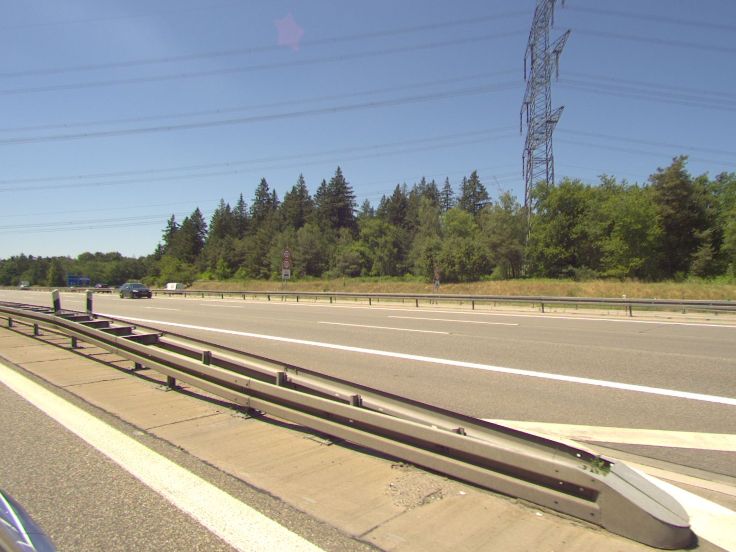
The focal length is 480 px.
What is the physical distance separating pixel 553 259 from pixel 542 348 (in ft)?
189

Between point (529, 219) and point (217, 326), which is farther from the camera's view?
point (529, 219)

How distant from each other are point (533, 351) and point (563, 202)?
201 ft

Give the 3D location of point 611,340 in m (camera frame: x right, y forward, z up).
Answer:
(5.91, 11.37, -1.53)

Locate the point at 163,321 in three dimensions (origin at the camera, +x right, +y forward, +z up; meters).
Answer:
(-8.07, 19.48, -1.75)

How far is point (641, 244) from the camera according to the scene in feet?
174

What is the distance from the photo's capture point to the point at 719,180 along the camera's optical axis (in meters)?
66.1

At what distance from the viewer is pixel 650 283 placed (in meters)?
56.4

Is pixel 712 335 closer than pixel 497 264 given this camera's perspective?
Yes

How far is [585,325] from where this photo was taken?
50.8 ft

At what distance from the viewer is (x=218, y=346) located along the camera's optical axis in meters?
11.6

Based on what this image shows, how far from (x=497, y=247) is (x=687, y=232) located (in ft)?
78.1

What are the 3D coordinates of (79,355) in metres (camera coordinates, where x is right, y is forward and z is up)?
(-5.84, 10.11, -1.58)

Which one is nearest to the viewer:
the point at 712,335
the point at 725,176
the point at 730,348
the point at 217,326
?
the point at 730,348

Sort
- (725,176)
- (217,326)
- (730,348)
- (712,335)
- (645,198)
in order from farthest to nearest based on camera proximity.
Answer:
(725,176) → (645,198) → (217,326) → (712,335) → (730,348)

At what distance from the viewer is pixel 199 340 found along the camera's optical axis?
12.8m

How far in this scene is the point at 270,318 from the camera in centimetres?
2012

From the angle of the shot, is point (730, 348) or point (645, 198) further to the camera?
point (645, 198)

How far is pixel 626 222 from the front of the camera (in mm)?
54009

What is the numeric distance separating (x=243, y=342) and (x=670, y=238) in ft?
206

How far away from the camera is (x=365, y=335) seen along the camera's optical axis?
43.8 feet

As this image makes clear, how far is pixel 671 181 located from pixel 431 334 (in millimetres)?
58992

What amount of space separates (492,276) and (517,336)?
60.8m
